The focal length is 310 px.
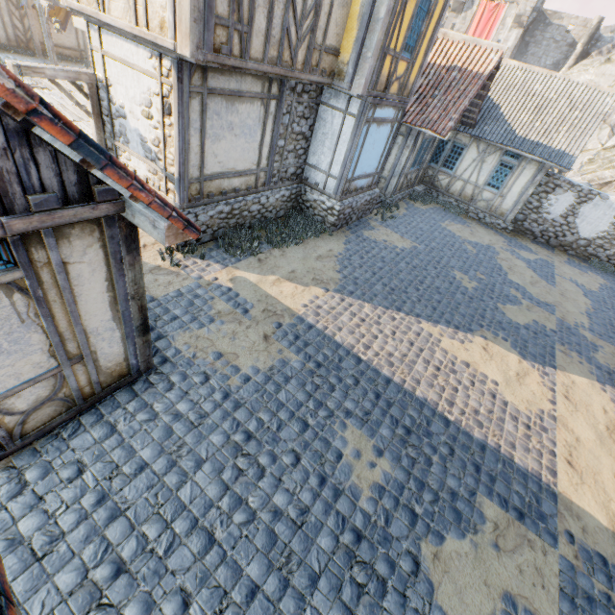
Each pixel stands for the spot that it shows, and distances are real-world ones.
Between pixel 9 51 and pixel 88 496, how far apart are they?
1070 inches

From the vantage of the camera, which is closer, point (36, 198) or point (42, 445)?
point (36, 198)

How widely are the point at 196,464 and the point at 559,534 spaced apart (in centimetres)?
565

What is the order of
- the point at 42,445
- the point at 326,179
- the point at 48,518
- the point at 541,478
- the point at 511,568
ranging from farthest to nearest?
the point at 326,179 → the point at 541,478 → the point at 511,568 → the point at 42,445 → the point at 48,518

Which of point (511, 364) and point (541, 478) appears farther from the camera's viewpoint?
point (511, 364)

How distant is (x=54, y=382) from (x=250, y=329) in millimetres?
3280

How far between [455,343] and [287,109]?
767 cm

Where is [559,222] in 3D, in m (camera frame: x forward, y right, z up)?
(15.30, 12.55, 4.23)

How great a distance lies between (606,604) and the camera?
4219 mm

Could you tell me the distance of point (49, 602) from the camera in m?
3.02

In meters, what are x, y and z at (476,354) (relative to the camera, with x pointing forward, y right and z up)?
(7.66, 4.20, -1.16)

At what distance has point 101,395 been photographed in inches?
177

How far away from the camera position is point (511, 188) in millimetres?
15156

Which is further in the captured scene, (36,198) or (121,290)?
(121,290)

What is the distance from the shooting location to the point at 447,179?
16547mm

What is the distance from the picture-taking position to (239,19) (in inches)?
213

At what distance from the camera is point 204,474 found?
4.19 m

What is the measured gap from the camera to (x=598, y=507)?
209 inches

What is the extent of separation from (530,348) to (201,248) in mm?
9348

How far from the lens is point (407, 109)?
1223cm

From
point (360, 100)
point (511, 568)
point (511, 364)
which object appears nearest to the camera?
point (511, 568)

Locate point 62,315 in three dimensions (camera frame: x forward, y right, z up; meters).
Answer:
(3.41, -2.71, -0.09)

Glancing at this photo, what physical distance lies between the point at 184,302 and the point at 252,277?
1851 millimetres
